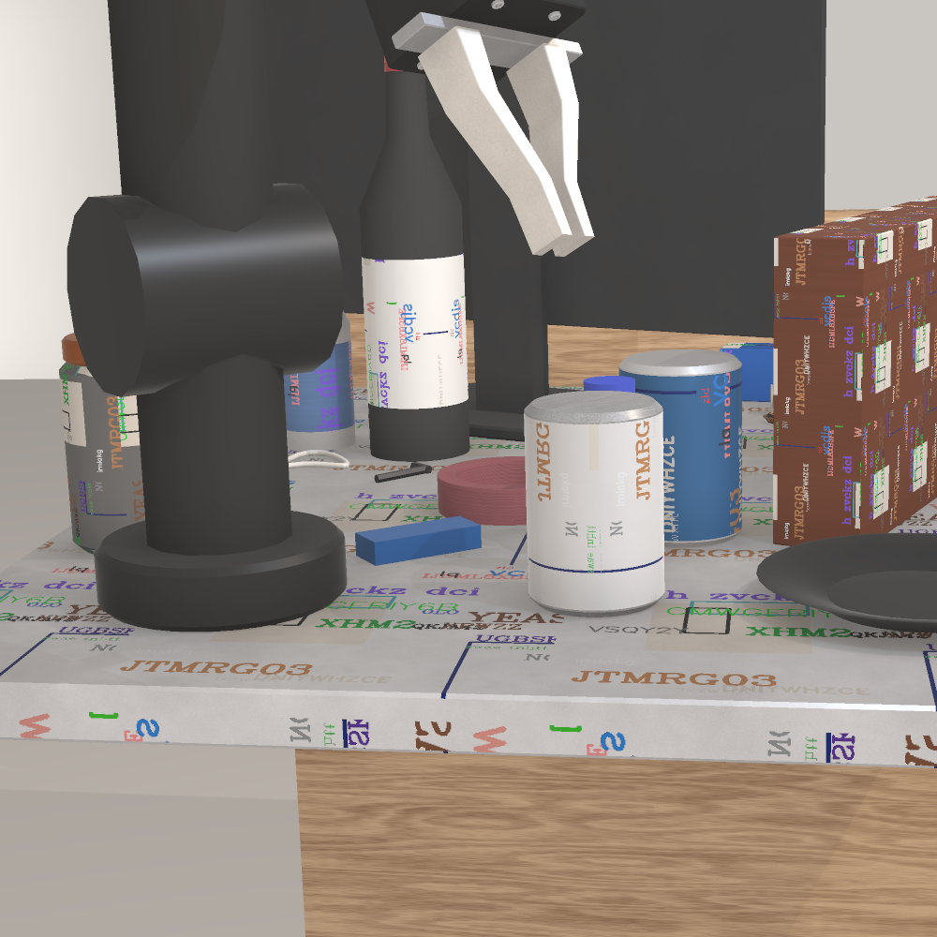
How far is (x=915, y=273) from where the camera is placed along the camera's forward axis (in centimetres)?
112.0

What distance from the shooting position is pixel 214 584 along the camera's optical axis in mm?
957

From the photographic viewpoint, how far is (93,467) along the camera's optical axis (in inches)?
43.56

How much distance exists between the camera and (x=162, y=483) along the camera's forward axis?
38.70 inches

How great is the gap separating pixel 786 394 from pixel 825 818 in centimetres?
77.4

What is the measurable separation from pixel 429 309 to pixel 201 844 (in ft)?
4.06

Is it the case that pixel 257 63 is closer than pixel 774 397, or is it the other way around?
pixel 257 63

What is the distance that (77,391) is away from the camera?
1.10 metres

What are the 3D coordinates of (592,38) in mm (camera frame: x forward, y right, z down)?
(1405, 95, -330)

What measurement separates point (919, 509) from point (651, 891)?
2.404 feet

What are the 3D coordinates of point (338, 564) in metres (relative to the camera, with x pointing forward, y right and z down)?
(1.007, -0.071, 0.053)

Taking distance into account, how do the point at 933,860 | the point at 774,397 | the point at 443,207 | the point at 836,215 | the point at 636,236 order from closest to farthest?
the point at 774,397, the point at 443,207, the point at 636,236, the point at 836,215, the point at 933,860

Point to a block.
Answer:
[418, 540]

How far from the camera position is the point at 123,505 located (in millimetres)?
1109

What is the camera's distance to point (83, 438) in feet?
3.63

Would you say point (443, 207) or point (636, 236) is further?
point (636, 236)

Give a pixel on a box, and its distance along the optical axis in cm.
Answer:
(855, 374), 105.2 cm

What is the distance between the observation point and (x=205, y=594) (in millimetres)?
958

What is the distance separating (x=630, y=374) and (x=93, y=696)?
38.3cm
